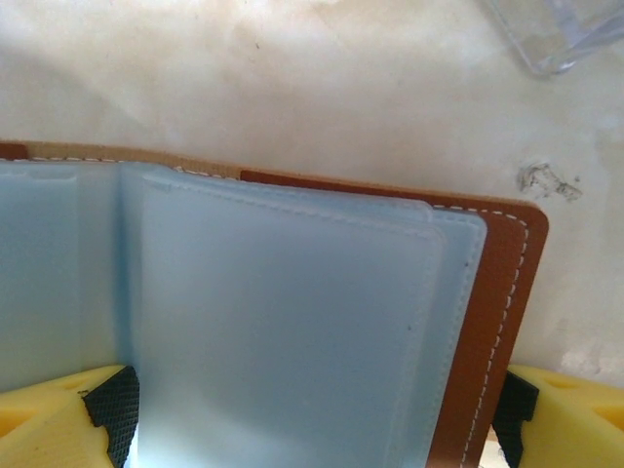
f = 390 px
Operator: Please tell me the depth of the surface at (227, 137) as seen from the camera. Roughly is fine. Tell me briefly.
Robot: Approximately 0.08 metres.
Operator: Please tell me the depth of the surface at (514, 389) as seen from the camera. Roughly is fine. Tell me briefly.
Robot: Approximately 0.08 metres.
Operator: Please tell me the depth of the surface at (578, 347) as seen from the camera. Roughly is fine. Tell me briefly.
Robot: Approximately 0.09 metres.
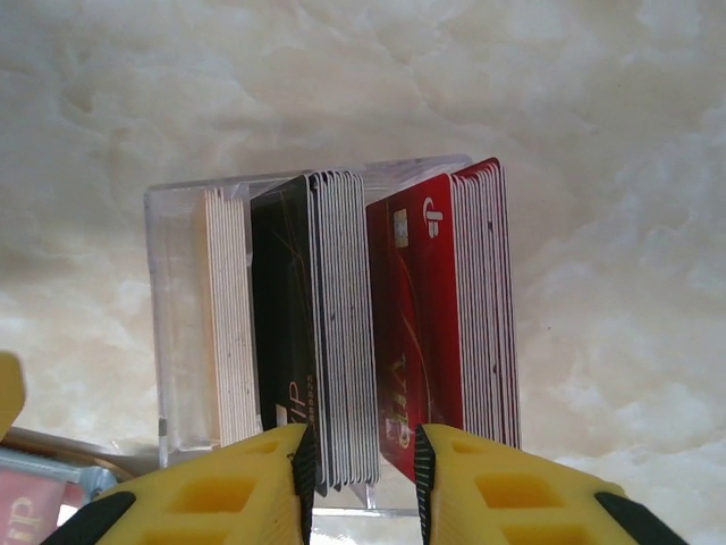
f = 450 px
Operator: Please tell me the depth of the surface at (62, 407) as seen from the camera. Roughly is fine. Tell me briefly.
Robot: Approximately 0.18 metres.
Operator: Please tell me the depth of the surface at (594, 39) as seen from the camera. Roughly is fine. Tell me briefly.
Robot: Approximately 0.19 metres.
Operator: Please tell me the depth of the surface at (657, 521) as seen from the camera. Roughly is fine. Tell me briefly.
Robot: Approximately 0.06 metres.
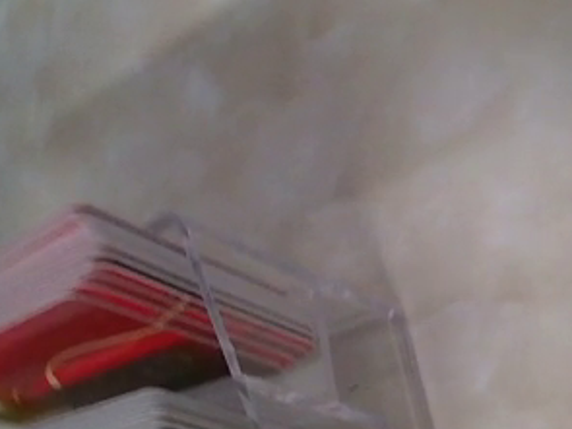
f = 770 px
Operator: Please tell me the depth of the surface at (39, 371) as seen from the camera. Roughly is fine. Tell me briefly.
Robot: Approximately 0.17 metres.
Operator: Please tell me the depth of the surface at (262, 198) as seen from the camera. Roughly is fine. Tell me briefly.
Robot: Approximately 0.22 metres.
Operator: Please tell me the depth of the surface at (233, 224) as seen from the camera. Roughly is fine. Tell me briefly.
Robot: Approximately 0.23 metres.
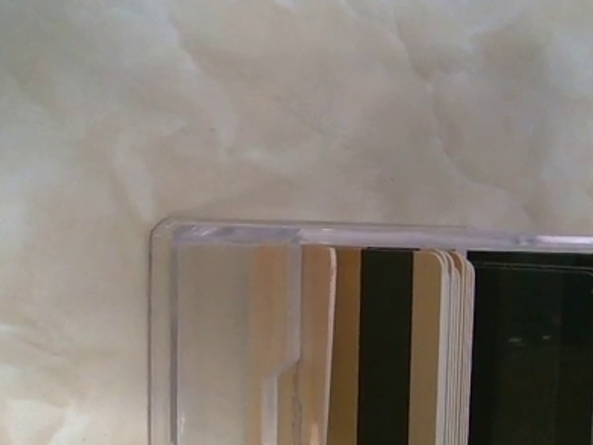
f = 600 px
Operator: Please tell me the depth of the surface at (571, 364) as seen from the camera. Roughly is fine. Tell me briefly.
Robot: Approximately 0.11 metres.
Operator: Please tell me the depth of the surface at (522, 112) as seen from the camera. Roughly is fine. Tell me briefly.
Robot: Approximately 0.19 metres.
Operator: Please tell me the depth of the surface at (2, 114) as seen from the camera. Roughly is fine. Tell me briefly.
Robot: Approximately 0.13 metres.
